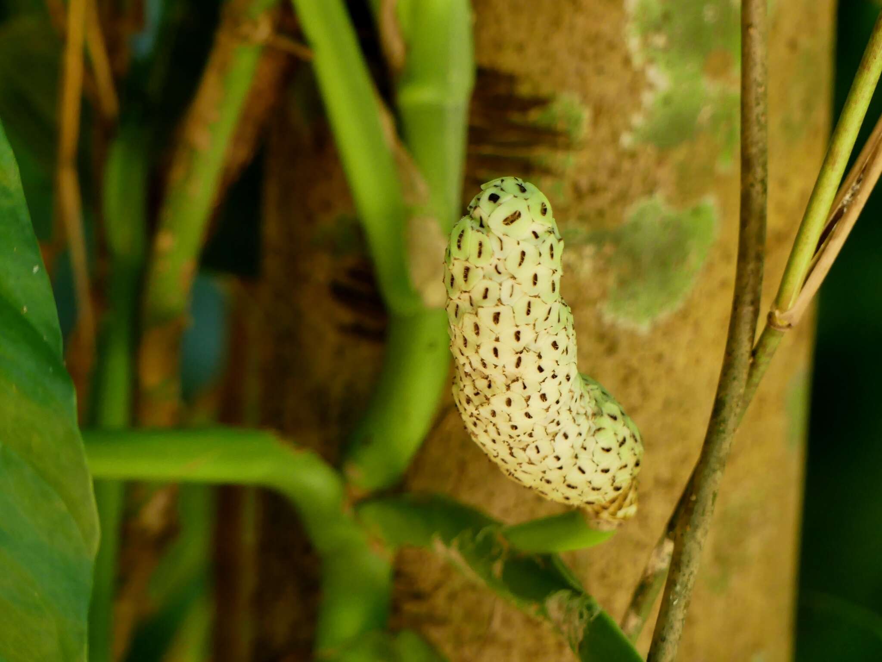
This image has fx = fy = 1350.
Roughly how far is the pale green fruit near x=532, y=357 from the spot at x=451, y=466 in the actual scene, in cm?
13.8
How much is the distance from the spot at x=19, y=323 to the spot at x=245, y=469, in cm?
9.9
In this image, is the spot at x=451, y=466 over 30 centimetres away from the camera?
Yes.
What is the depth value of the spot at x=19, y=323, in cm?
37.1
